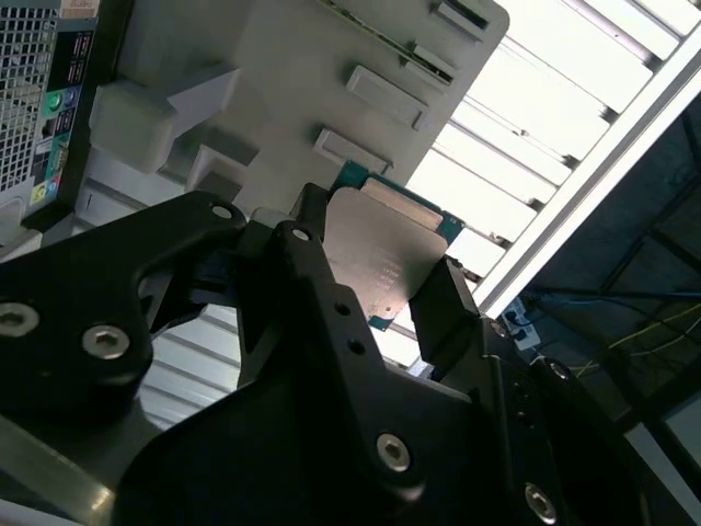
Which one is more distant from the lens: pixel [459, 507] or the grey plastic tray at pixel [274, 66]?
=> The grey plastic tray at pixel [274, 66].
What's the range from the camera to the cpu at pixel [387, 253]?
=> 143 millimeters.
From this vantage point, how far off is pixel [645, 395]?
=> 1545 millimeters.
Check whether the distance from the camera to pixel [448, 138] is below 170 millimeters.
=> Nope.
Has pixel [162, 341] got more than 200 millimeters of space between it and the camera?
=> Yep.
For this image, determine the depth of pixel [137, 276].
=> 75 millimeters.
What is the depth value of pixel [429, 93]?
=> 295 millimeters.
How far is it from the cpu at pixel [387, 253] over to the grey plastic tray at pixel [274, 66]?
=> 206 millimeters.
